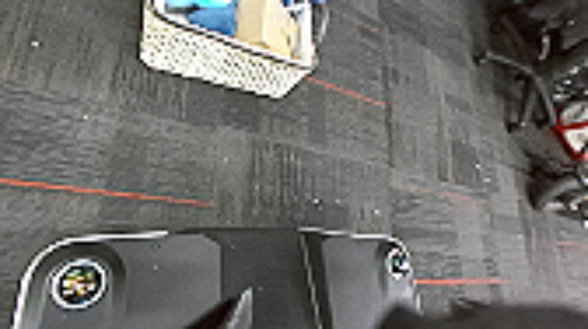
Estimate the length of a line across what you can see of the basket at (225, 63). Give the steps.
Real size ≈ 36.9 cm
Edges: (145, 32), (289, 88)
Size in the image = √((289 − 145)² + (88 − 32)²) = 155 px
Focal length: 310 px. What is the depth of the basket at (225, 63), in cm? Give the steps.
Depth = focal length × real size / size in the image = 310 × 36.9 / 155 = 73.8 cm
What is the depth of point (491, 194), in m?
1.429
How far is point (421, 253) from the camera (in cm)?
109.6
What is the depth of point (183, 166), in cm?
74.4
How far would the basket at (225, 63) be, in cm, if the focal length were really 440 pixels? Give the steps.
Depth = focal length × real size / size in the image = 440 × 36.9 / 155 = 104.7 cm
